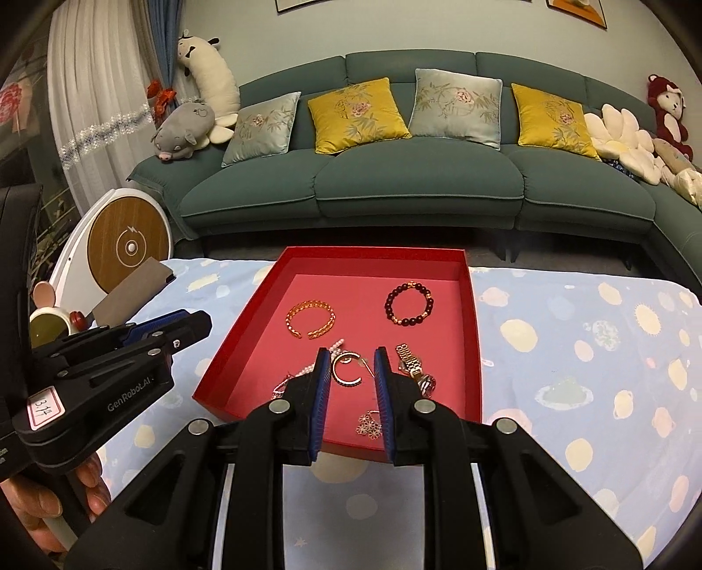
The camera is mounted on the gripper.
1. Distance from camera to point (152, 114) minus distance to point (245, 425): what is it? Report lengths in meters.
Approximately 0.993 m.
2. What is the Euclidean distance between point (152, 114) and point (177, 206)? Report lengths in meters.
Approximately 0.765 m.
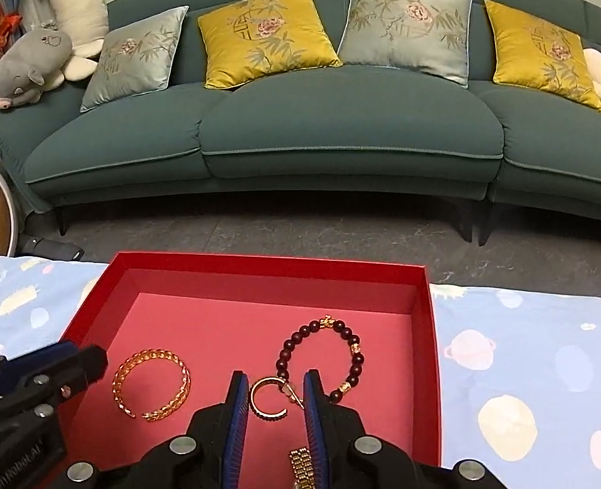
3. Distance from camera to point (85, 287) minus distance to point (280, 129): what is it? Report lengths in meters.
Approximately -0.433 m.
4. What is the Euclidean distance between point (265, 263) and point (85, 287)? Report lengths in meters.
Approximately 0.204 m.
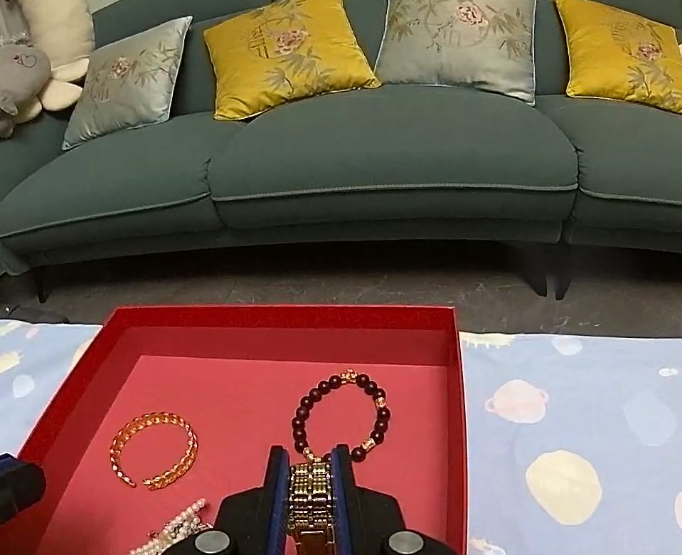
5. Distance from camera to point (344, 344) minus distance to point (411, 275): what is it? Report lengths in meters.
Approximately -0.770 m.
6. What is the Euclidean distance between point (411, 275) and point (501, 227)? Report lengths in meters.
Approximately 0.298 m.
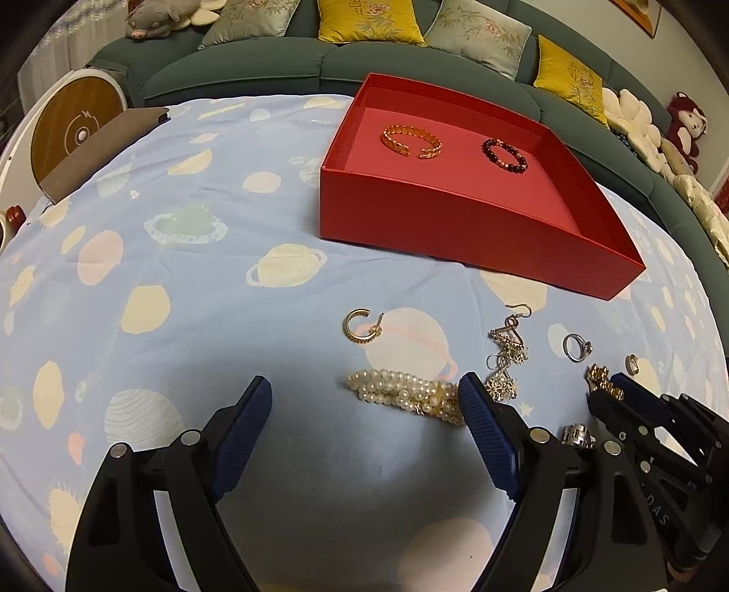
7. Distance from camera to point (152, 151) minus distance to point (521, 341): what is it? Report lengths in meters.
Approximately 0.061 m.
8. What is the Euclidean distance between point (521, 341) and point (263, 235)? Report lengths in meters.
Approximately 0.168 m.
